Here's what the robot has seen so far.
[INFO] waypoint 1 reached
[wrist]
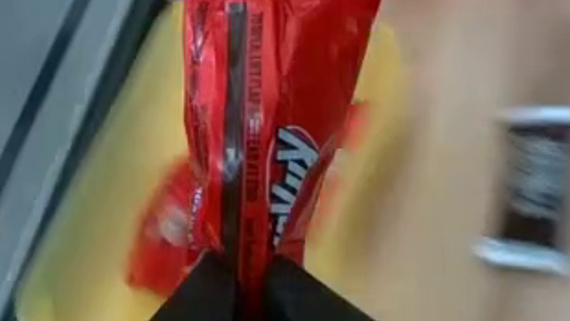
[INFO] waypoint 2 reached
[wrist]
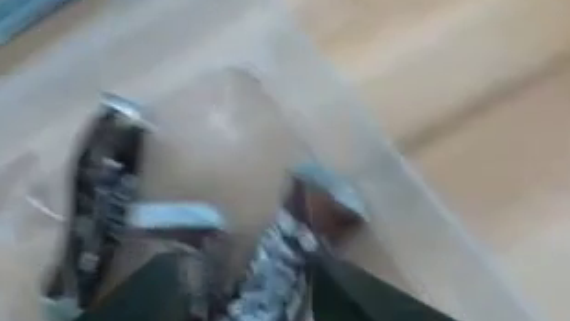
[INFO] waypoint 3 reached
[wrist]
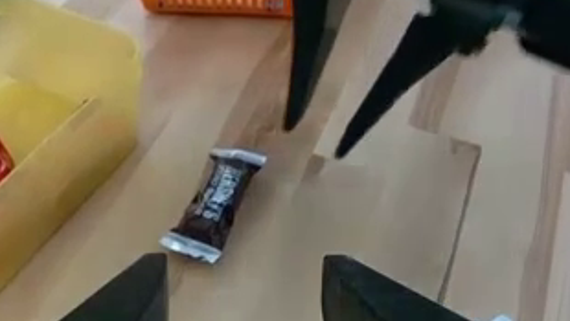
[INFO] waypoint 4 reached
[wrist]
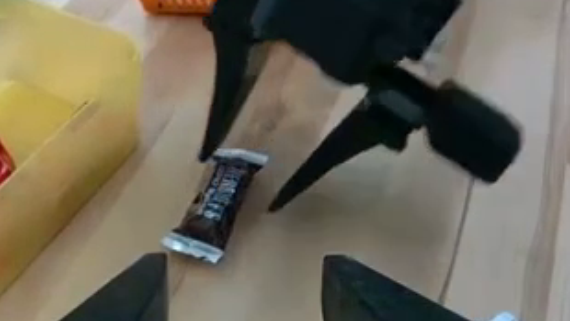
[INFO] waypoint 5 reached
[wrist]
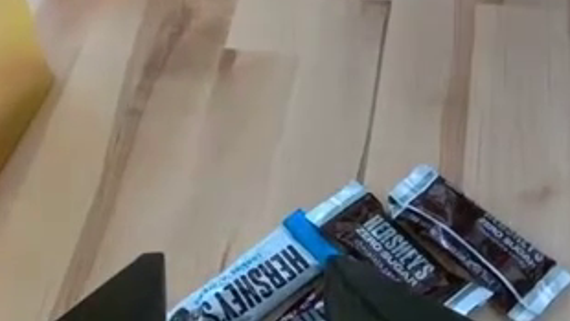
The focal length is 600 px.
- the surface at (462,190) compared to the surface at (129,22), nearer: The surface at (462,190)
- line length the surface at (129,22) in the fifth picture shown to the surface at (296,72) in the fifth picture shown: 11.1 cm
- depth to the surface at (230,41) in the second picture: 24.7 cm
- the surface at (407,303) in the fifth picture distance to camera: 8.7 cm
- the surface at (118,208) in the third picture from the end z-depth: 31.6 cm
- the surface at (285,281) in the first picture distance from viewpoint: 9.2 cm
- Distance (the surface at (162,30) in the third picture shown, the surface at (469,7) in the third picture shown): 23.4 cm
